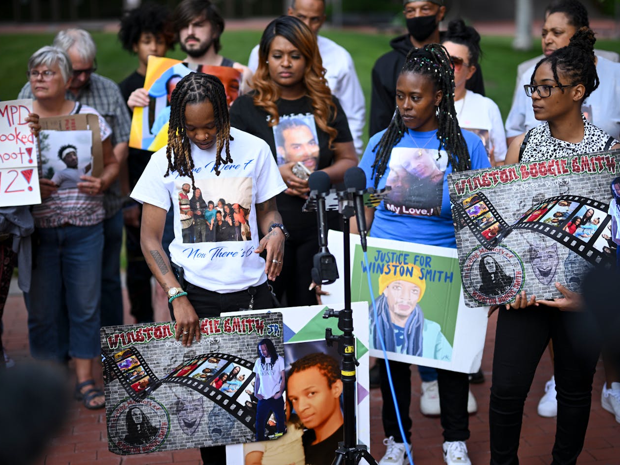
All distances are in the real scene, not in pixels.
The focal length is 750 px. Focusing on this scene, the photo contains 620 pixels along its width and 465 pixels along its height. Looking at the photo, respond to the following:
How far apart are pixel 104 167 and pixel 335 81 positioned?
1720mm

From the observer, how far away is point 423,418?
4.71m

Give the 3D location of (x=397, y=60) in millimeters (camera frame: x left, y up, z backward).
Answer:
(-614, 1203, -5261)

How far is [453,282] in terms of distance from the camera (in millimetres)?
3847

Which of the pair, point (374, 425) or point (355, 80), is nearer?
point (374, 425)

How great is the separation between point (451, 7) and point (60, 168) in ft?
127

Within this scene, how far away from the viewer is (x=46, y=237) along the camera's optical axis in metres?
4.74

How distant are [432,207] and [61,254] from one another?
2.47 m

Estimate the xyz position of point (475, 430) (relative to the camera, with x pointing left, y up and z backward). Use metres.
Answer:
(-0.99, -1.18, -4.49)

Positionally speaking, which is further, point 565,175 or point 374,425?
point 374,425

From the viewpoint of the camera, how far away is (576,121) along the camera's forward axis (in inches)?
138

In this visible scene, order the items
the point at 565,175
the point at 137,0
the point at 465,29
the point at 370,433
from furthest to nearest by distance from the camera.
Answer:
1. the point at 137,0
2. the point at 465,29
3. the point at 370,433
4. the point at 565,175

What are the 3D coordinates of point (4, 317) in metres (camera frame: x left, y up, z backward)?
(2.71, -0.75, -6.67)

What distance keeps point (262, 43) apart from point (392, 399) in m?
2.12

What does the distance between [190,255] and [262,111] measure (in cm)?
120

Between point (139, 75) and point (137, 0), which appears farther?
point (137, 0)

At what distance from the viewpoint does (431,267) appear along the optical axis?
384 centimetres

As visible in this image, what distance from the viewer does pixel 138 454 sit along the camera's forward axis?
3520 mm

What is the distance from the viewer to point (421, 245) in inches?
150

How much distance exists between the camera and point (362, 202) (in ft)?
10.3

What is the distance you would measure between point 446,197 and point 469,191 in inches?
11.9

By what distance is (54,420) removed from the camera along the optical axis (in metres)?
1.57

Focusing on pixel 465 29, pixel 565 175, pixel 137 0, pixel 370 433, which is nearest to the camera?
pixel 565 175
